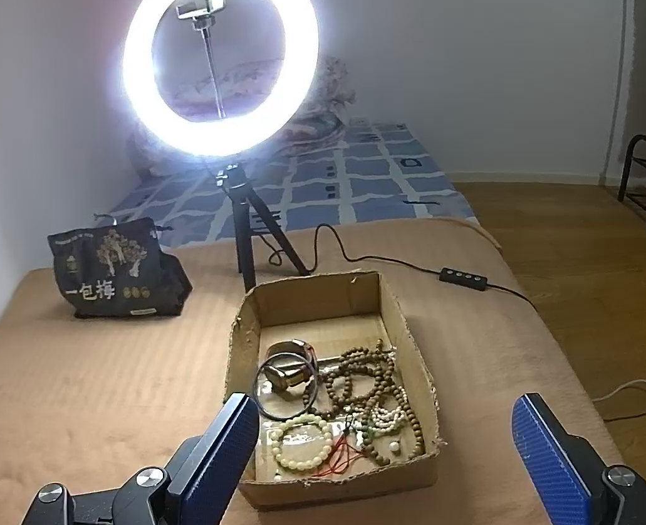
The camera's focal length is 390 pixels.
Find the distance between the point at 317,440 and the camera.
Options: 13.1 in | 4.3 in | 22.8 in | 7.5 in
13.1 in
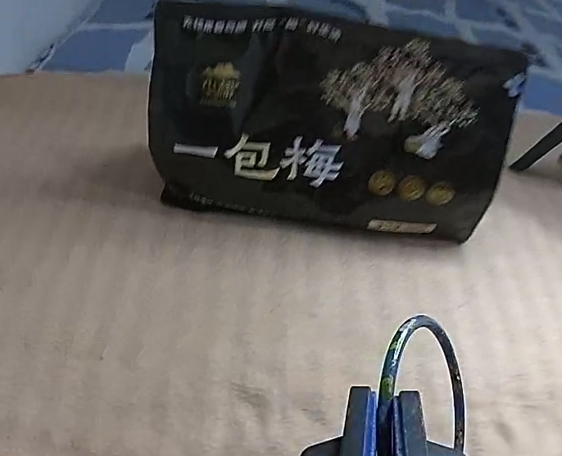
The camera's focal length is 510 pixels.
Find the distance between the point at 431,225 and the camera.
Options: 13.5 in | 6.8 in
13.5 in
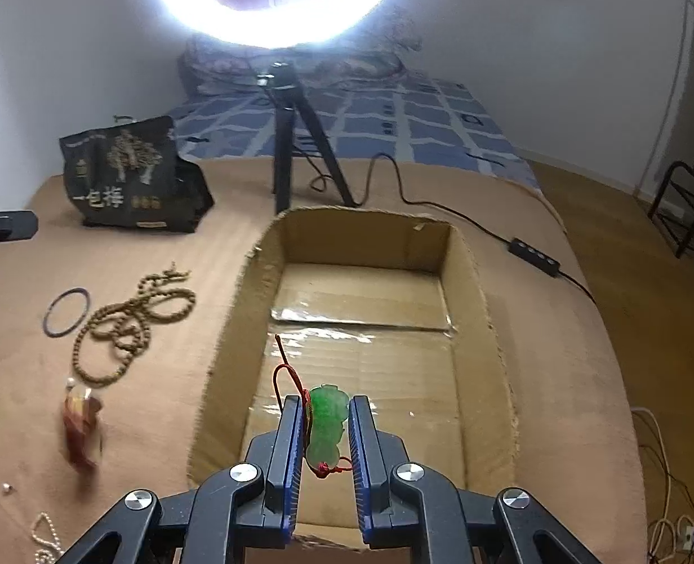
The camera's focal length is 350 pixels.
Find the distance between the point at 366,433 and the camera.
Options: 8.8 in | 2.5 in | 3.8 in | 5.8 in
3.8 in
